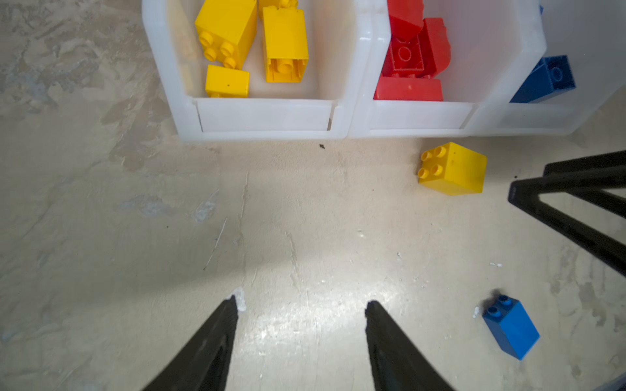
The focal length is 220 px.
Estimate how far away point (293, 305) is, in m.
0.176
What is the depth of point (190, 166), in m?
0.173
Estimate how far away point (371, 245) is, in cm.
19.4
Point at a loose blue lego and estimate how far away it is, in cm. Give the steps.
Location: (511, 326)
Edges: (494, 337), (529, 316)
Span in pixels = sqrt((529 - 494)^2 + (337 - 316)^2) = 41 px
Actual span: about 3.5 cm
Depth = focal length * actual span / span in pixels = 220 * 3.5 / 41 = 18.8 cm
